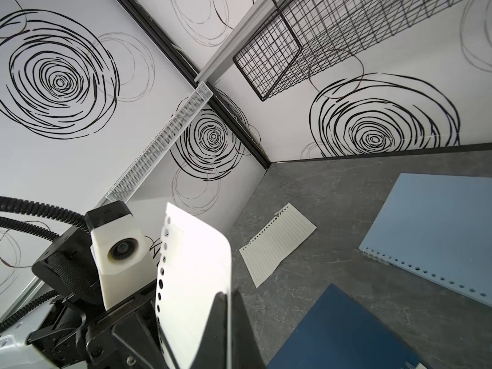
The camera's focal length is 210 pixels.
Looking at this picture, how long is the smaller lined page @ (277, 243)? around 0.21 m
